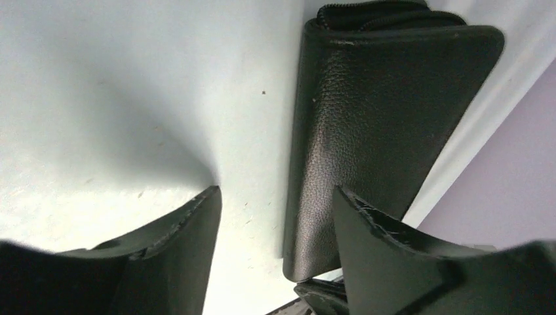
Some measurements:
(1) Does the TCP fall short of the black grained fabric case @ (397, 62) after 0.06 metres along its heading? Return a boolean.
Solution: false
(2) Relative to my gripper, is the black grained fabric case @ (397, 62) on the left or the right?
Solution: right
